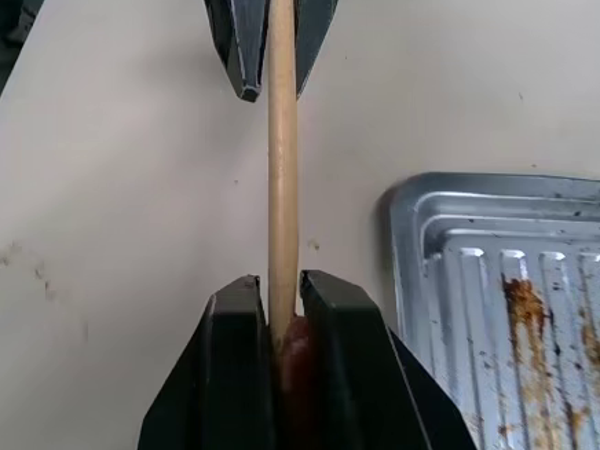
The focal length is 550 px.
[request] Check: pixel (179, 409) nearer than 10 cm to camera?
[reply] yes
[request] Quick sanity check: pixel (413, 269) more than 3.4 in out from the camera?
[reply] yes
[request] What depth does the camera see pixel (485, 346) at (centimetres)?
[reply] 15 cm
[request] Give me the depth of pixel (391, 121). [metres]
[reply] 0.19 m
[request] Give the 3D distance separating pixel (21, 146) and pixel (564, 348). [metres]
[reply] 0.17 m
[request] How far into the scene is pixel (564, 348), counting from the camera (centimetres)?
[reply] 16 cm
